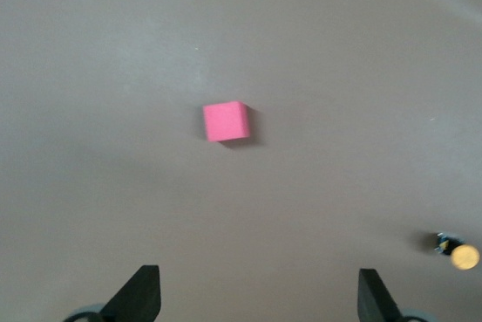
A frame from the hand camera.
Q1. Robot, how far forward along the gripper's pointing direction is the pink cube from your fingertips?
A1. 39.6 centimeters

Q2. What vertical jog, in the gripper's frame, puts the fingertips in line with the pink cube?
A2. 8.7 centimeters up

Q3. How far do the fingertips need to slide left or right to match up with the pink cube?
A3. 7.8 centimeters to the left

